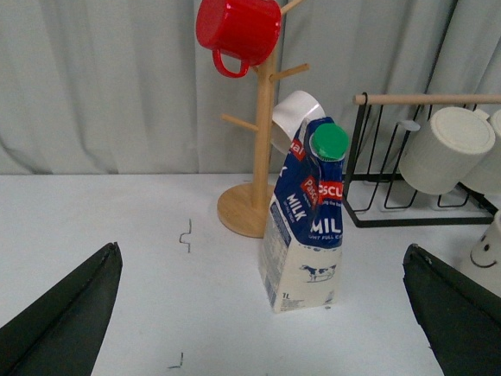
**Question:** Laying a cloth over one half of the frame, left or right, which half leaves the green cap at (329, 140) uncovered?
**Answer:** left

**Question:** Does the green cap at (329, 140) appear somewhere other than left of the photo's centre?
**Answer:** yes

